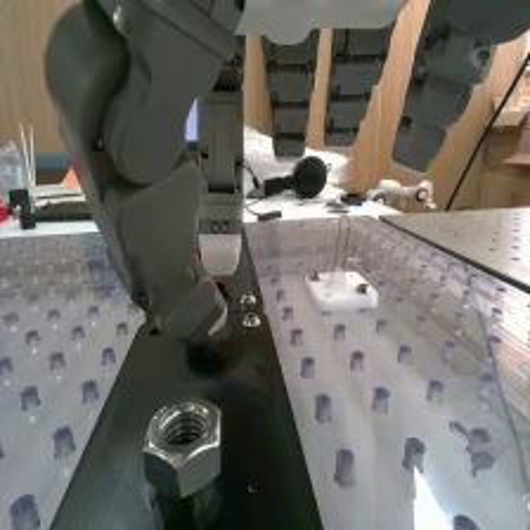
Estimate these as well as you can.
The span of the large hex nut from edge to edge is two centimetres.
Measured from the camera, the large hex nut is seven centimetres away.
